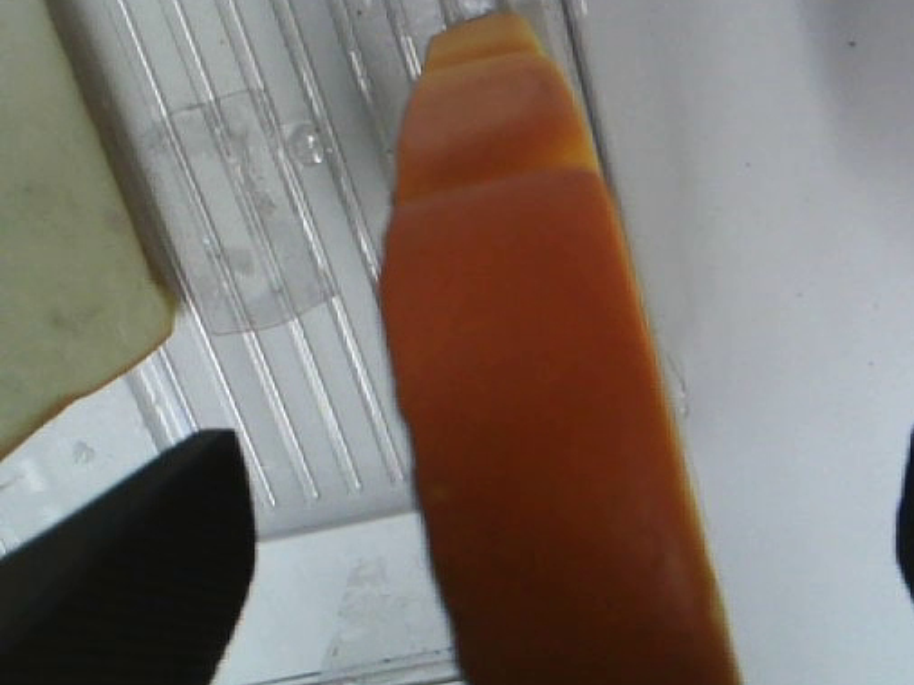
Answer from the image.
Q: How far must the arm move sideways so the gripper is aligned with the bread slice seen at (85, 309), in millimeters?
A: left 93 millimeters
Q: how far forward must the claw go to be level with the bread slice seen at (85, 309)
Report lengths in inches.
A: 2.3 inches
